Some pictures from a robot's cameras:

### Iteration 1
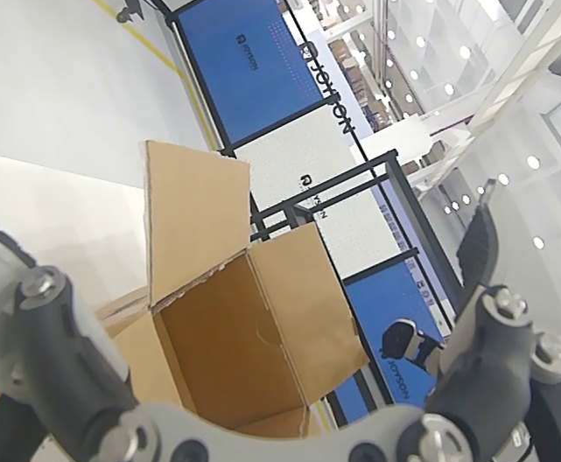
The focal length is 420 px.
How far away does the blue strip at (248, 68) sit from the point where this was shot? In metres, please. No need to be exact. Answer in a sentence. Along the camera's viewing axis, the blue strip at (248, 68) is 3.5m out.
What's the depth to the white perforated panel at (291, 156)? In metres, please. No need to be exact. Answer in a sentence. From the lens, the white perforated panel at (291, 156) is about 3.4m away.

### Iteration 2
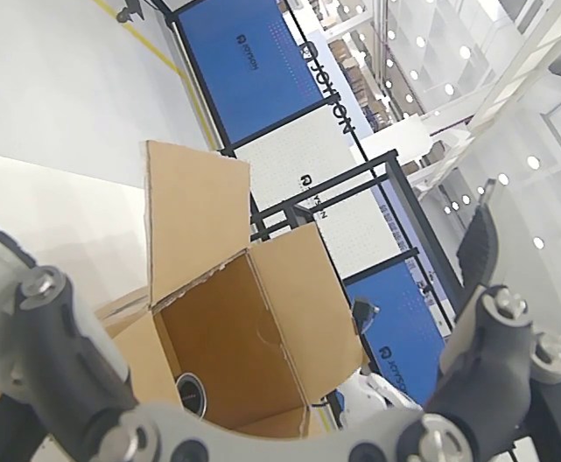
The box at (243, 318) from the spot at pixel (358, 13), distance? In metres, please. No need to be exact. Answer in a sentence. The vector from the box at (243, 318) to the spot at pixel (358, 13) has a length of 5.9m.
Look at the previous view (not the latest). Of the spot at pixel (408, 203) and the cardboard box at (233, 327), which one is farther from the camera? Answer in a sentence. When the cardboard box at (233, 327) and the spot at pixel (408, 203) are compared by camera distance, the farther is the spot at pixel (408, 203).
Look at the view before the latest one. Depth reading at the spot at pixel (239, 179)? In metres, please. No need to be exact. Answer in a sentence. The spot at pixel (239, 179) has a depth from the camera of 0.5m.
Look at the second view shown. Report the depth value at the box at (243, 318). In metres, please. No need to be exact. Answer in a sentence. The camera depth at the box at (243, 318) is 0.6m.
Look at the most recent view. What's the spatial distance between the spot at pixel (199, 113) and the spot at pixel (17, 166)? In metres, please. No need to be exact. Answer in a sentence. As the crow flies, the spot at pixel (199, 113) to the spot at pixel (17, 166) is 3.1m.
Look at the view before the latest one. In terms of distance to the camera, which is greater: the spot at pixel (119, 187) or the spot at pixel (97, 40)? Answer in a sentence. Of the spot at pixel (119, 187) and the spot at pixel (97, 40), the more distant from the viewpoint is the spot at pixel (97, 40).
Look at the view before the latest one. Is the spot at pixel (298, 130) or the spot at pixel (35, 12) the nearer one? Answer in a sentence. When the spot at pixel (298, 130) and the spot at pixel (35, 12) are compared by distance to the camera, the closer is the spot at pixel (35, 12).
